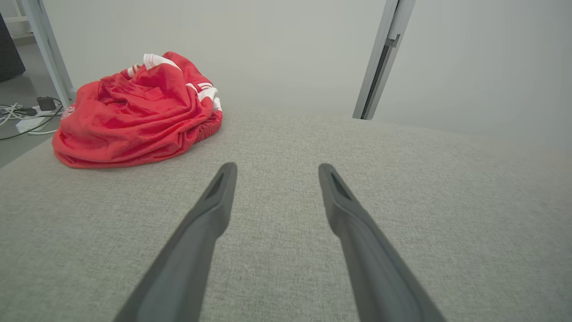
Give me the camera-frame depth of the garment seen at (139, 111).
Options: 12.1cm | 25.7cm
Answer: 25.7cm
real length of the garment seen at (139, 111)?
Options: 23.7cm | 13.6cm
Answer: 23.7cm
